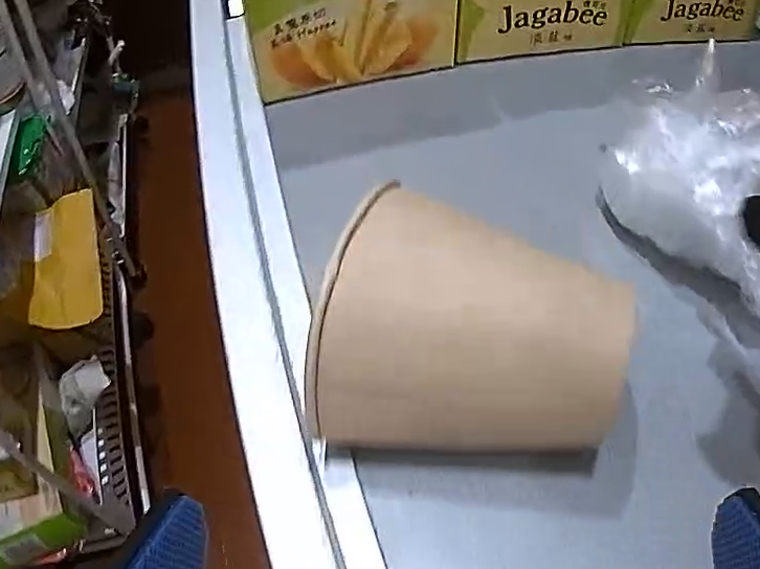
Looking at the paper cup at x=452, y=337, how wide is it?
about 88 millimeters
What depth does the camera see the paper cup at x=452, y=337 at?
about 177 millimeters
